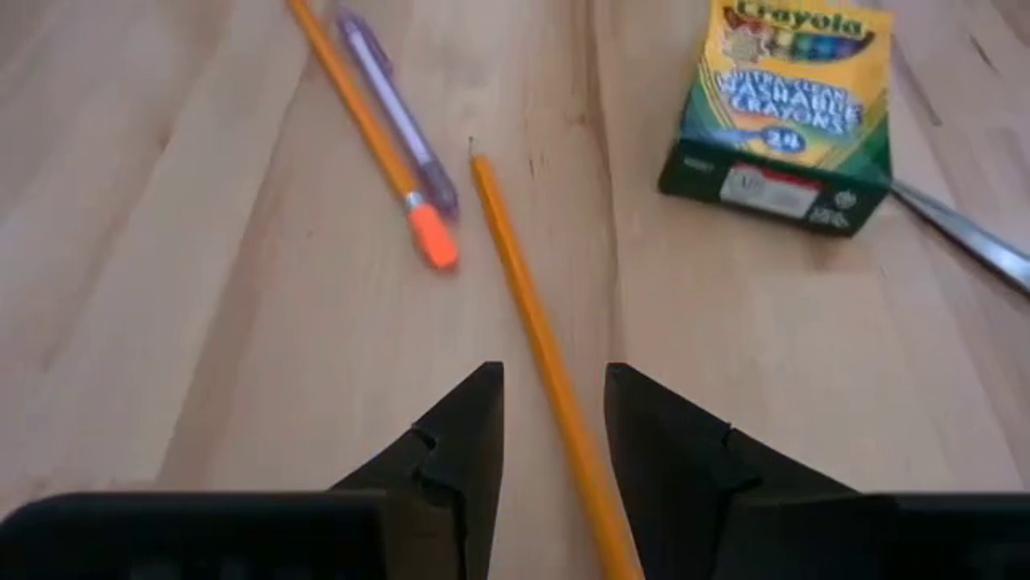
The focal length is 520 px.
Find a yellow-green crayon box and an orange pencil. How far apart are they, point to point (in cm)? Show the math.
Yellow-green crayon box: at (781, 147), depth ≈ 17.9 cm
Orange pencil: at (435, 240), depth ≈ 18.3 cm
Gap in the image plane ≈ 12.4 cm
Depth gap = 18.3 − 17.9 = 0.4 cm
Total distance = √(gap in the image plane² + depth gap²) = √(12.4² + 0.4²) = 12.4 cm
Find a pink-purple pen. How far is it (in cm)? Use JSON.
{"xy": [366, 50], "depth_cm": 23.7}
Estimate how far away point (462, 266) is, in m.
0.185
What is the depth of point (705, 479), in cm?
6.3
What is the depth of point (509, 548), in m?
0.140
